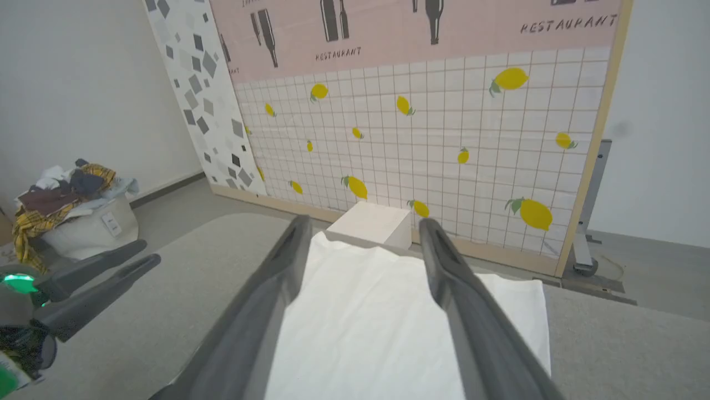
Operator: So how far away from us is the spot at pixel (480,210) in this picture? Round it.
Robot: 83 cm
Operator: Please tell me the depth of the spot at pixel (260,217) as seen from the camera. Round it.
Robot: 64 cm
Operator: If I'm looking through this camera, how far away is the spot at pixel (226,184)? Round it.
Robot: 161 cm
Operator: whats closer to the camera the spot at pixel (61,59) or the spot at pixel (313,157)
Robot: the spot at pixel (313,157)
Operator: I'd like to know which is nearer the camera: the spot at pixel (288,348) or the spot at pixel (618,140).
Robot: the spot at pixel (288,348)
